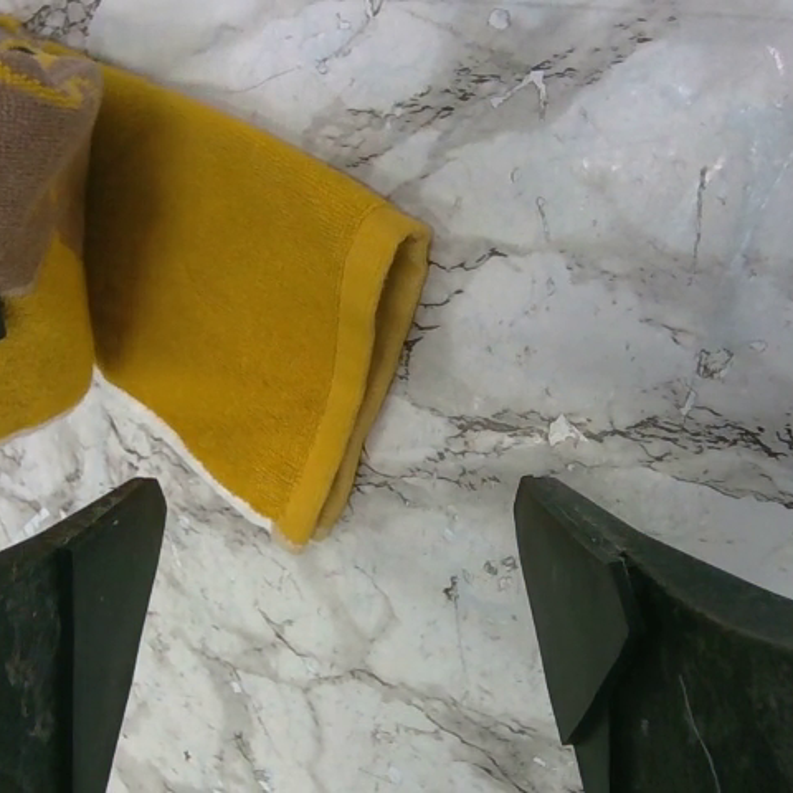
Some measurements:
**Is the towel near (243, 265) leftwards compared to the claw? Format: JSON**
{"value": true}

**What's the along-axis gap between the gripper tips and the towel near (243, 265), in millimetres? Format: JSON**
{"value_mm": 109}

